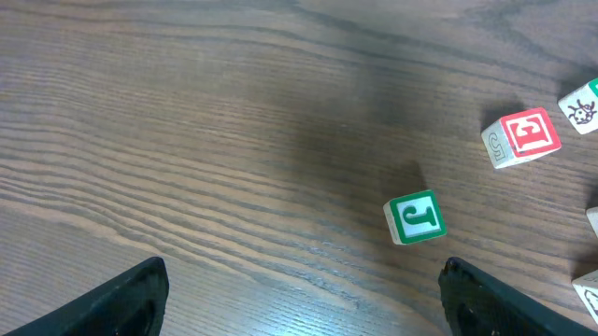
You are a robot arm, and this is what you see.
If every pixel's y is replaced by the image height minus y, which side of the green block at (412,210) does the red-lettered block at (519,138) land on, right or left?
Answer:
Right.
Going from the bottom of the image toward the top, which do you get to later: the red-lettered block at (519,138) or the green block at (412,210)?
Answer:
The red-lettered block.
Of the right or left border of the picture, which does the red-lettered block at (519,138) sit nearer to?
Answer:
Right.
If the hand sits mid-frame, which side of it, right or left, has less room to spare because of the green block at (412,210)?
Answer:
Right.
